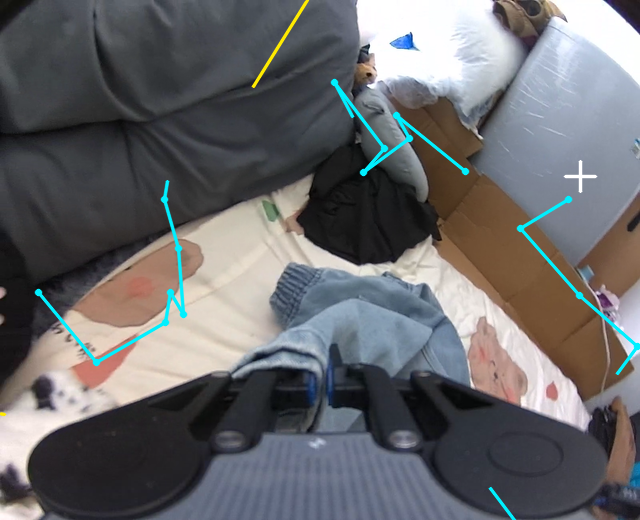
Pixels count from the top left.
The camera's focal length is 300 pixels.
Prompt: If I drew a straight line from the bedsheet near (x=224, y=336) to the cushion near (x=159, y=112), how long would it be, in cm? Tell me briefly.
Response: Measured point to point, the bedsheet near (x=224, y=336) and the cushion near (x=159, y=112) are 30.6cm apart.

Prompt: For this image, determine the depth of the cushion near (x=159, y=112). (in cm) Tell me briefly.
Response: The cushion near (x=159, y=112) appears at a camera distance of 29.7cm.

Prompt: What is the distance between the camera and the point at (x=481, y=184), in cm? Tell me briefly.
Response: In this image, the depth of the point at (x=481, y=184) is roughly 67.5cm.

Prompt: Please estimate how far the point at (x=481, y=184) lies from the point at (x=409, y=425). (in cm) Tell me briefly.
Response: Going straight from the point at (x=481, y=184) to the point at (x=409, y=425) covers 79.5cm.

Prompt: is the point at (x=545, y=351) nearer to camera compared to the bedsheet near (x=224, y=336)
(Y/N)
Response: N

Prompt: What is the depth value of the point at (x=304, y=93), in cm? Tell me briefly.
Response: The range from the camera to the point at (x=304, y=93) is 43.5cm.

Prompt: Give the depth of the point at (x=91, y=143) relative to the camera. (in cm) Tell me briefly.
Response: The estimated depth of the point at (x=91, y=143) from the camera is 25.2cm.

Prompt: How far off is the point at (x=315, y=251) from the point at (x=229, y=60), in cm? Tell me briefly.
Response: The point at (x=229, y=60) and the point at (x=315, y=251) are 33.9cm apart.

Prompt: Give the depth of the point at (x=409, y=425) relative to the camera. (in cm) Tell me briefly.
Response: The z-distance from the camera to the point at (x=409, y=425) is 6.6cm.

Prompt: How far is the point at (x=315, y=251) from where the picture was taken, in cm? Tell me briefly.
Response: From where the picture was taken, the point at (x=315, y=251) is about 50.8cm away.

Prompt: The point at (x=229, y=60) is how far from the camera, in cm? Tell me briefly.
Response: Relative to the camera, the point at (x=229, y=60) sits at a depth of 31.7cm.

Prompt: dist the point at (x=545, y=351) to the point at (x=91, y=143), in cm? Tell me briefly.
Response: The point at (x=545, y=351) and the point at (x=91, y=143) sit about 107.8cm from each other.

